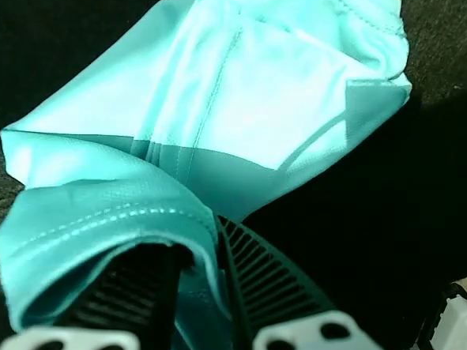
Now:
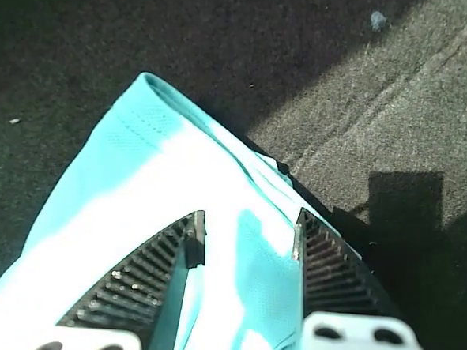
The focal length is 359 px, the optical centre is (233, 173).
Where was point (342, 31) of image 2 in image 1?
out of view
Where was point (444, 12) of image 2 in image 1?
out of view
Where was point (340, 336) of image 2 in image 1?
on the gripper
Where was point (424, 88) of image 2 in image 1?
out of view
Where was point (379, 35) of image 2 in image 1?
out of view
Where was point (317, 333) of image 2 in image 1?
on the gripper
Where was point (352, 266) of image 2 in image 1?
on the gripper
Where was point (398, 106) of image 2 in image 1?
out of view
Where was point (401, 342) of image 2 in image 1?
on the gripper
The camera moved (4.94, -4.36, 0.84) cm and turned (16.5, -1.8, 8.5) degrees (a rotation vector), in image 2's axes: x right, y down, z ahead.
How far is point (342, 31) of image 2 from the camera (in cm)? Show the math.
Same point in image 1: out of view, so can't triangulate
Depth ≈ 16.6 cm
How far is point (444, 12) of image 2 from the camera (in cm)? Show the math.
Same point in image 1: out of view, so can't triangulate
Depth ≈ 16.5 cm
